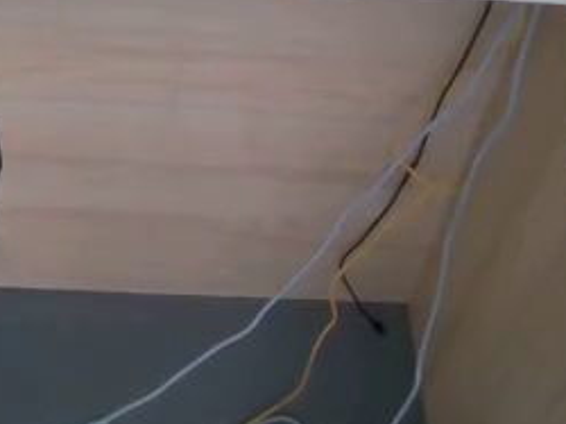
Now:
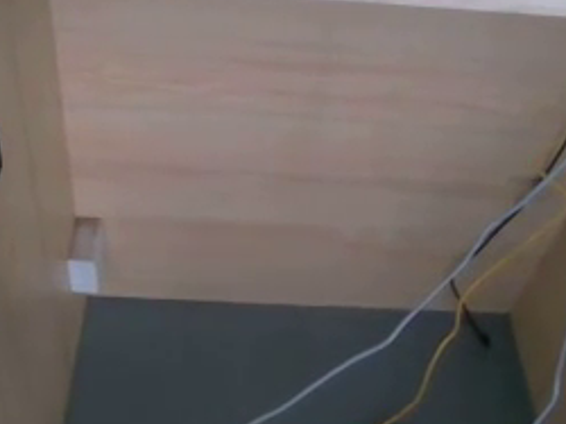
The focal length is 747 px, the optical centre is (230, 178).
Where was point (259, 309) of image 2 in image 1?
[152, 298]
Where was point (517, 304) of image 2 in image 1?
[413, 293]
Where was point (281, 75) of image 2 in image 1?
[134, 62]
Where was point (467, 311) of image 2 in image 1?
[356, 300]
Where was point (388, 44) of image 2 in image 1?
[233, 29]
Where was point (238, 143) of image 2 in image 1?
[104, 131]
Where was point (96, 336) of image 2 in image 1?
out of view
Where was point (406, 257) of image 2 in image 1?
[292, 245]
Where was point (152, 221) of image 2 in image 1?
[34, 209]
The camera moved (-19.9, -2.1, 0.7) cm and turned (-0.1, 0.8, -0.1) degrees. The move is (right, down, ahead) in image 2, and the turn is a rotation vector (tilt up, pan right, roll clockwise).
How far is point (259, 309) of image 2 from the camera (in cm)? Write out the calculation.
Same point in image 1: (152, 298)
Lens distortion: small
Without the rotation = (152, 298) rotated by (0.1, -0.8, 0.1) degrees = (141, 297)
Parallax in x = 141 - 259 = -118 px
Pixels from centre = 141 - 230 = -89 px
Depth = (focal length * move right - pixels from centre * move ahead) / parallax = (747 * (-19.9) - (-89) * 0.7) / (-118) = (-14865.3 - (-62.3)) / (-118) = -14803 / (-118) = 125.4 cm
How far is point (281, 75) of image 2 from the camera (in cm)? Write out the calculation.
Same point in image 1: (134, 62)
Lens distortion: small
Without the rotation = (134, 62) rotated by (0.1, -0.8, 0.1) degrees = (124, 60)
Parallax in x = 124 - 281 = -157 px
Pixels from centre = 124 - 230 = -106 px
Depth = (focal length * move right - pixels from centre * move ahead) / parallax = (747 * (-19.9) - (-106) * 0.7) / (-157) = (-14865.3 - (-74.2)) / (-157) = -14791.1 / (-157) = 94.2 cm
